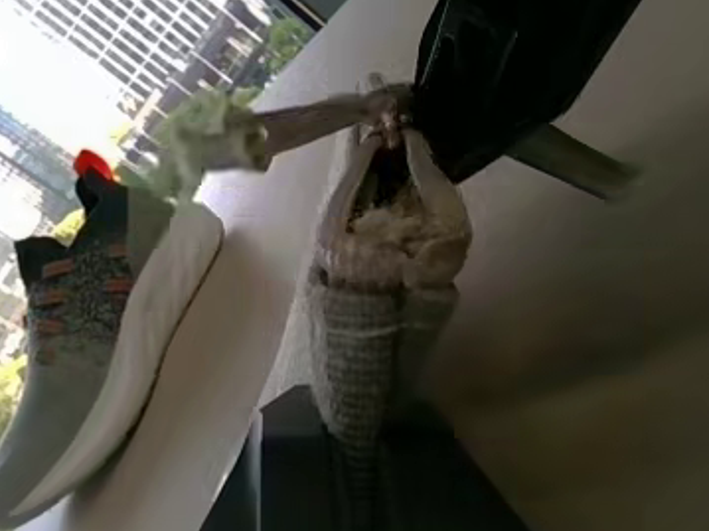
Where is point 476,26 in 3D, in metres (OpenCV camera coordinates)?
(0.016, -0.032, 0.112)

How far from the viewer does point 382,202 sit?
86 mm

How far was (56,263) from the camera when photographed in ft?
1.58

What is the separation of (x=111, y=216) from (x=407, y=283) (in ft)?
1.55

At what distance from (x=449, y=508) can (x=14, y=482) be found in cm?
44.1

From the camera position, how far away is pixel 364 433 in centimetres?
7.5

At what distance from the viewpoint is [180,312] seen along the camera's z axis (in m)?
0.53

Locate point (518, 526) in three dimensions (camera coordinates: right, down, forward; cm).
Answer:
(1.4, 2.2, 6.7)

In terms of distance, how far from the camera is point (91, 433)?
449 mm

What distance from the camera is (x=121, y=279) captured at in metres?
0.50

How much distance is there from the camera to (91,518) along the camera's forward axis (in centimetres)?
43.4

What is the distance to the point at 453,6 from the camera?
0.372 ft

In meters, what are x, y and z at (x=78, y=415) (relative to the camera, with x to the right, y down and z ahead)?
(-0.165, 0.090, 0.451)

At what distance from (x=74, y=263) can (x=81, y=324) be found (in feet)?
0.14

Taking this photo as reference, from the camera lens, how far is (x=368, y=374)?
0.245 ft

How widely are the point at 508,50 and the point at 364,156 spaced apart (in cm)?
3.0

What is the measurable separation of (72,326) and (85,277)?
35 millimetres
